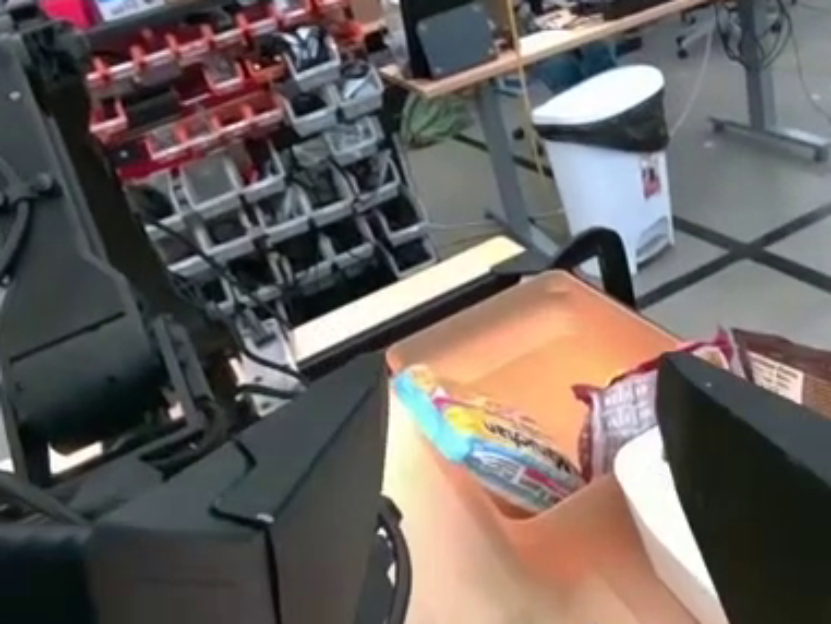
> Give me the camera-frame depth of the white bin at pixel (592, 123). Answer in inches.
around 83.3 inches
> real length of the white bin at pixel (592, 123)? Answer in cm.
around 63.2 centimetres
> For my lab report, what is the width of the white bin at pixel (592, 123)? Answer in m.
around 0.347 metres
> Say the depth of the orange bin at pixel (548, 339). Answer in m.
around 0.676 metres
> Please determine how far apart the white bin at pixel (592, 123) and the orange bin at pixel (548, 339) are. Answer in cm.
around 155.4 centimetres
